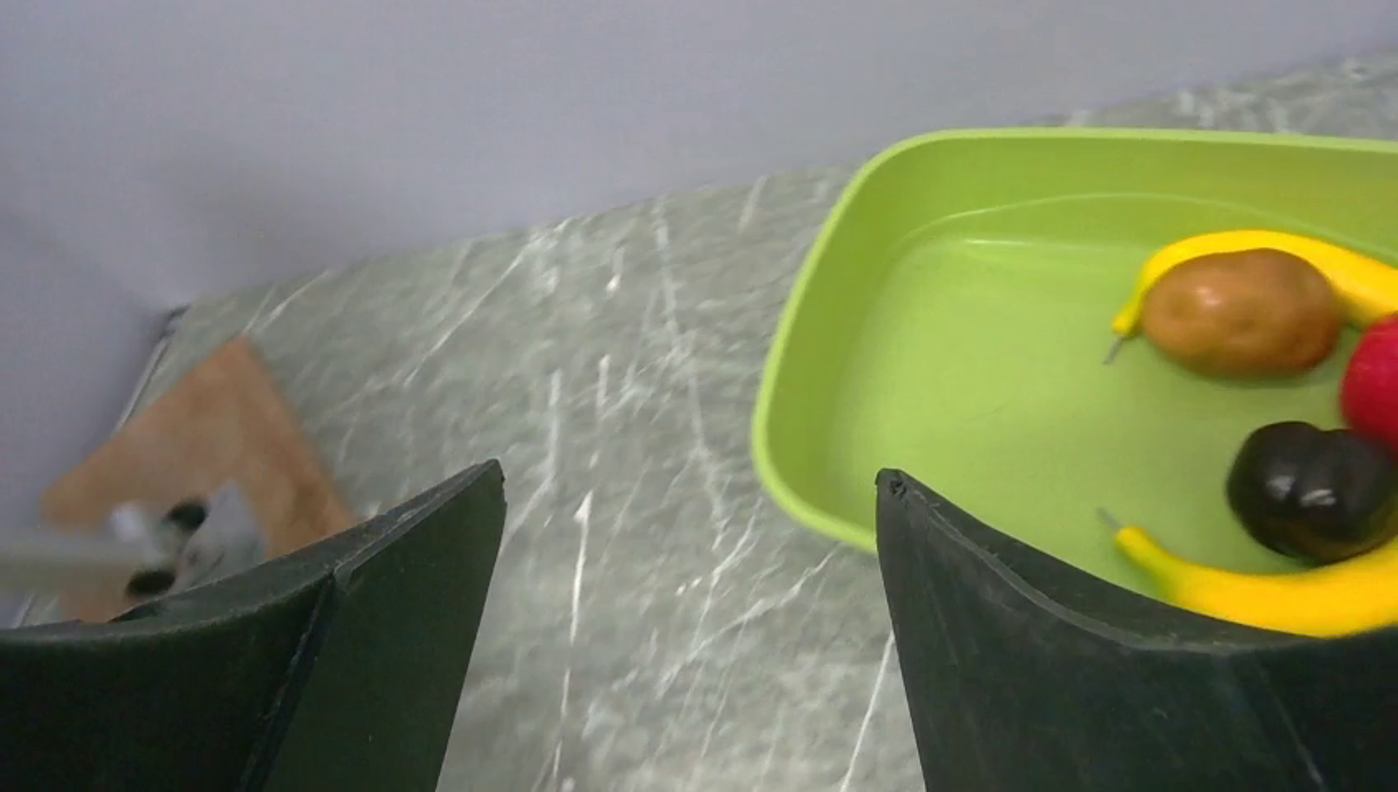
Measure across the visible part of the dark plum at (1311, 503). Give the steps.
Actual size ≈ 6.3 cm
Opposite edges: (1311, 424), (1311, 565)
Size in the image = 565 − 424 = 141 px
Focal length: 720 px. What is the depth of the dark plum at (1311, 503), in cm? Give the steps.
Distance = focal length × actual size / size in the image = 720 × 6.3 / 141 = 32.2 cm
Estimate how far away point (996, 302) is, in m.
0.47
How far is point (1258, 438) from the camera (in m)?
0.33
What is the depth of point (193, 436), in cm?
61.9
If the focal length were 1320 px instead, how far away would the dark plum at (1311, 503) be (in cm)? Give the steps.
Distance = focal length × actual size / size in the image = 1320 × 6.3 / 141 = 59.0 cm
